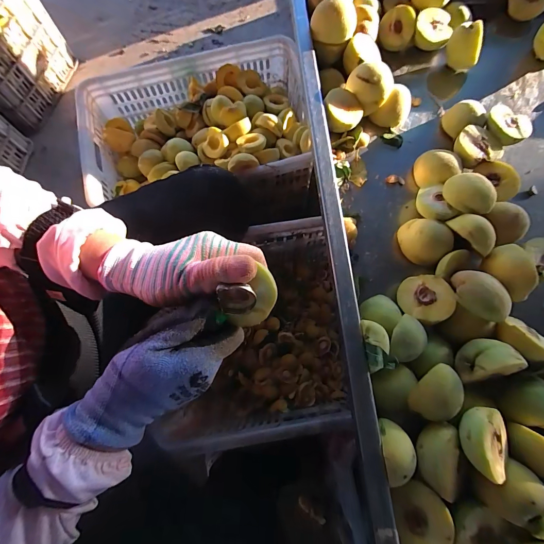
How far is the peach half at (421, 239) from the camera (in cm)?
38.9
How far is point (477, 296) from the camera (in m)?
0.323
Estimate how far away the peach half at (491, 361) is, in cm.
31.7
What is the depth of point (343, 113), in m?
0.411
